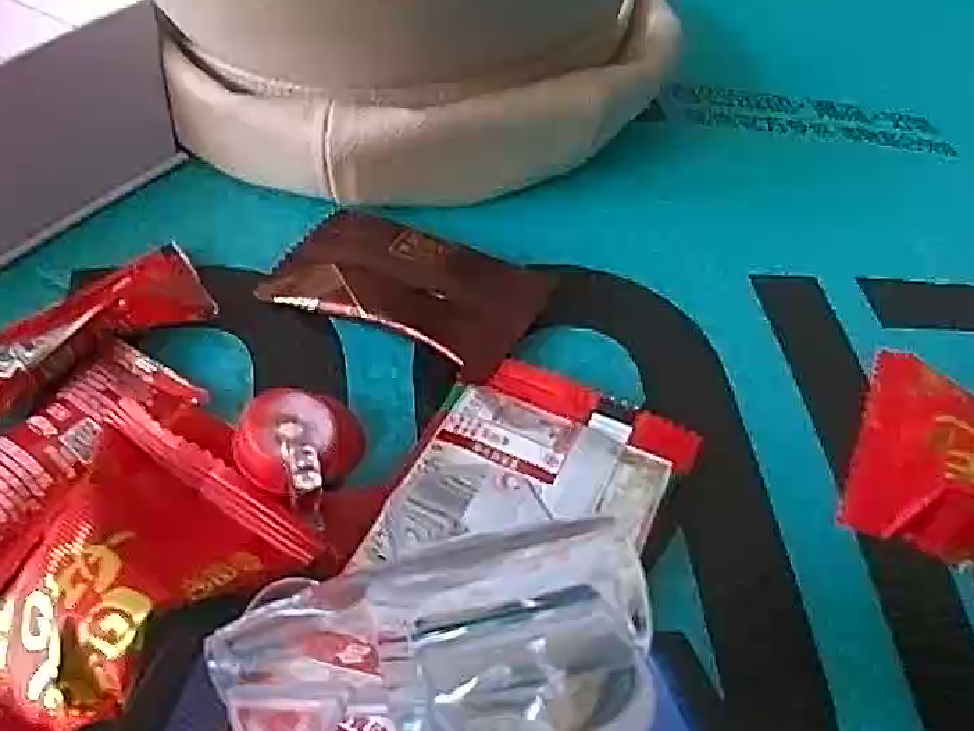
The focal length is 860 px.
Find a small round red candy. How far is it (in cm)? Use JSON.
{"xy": [300, 445], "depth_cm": 16.0}
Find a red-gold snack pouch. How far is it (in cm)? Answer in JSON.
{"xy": [113, 591], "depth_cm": 12.9}
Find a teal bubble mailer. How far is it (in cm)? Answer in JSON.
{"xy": [946, 216], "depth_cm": 28.0}
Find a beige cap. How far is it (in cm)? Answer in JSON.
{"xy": [418, 77], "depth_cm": 21.3}
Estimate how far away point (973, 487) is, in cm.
13.0
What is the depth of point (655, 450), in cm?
19.0
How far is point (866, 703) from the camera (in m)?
0.156
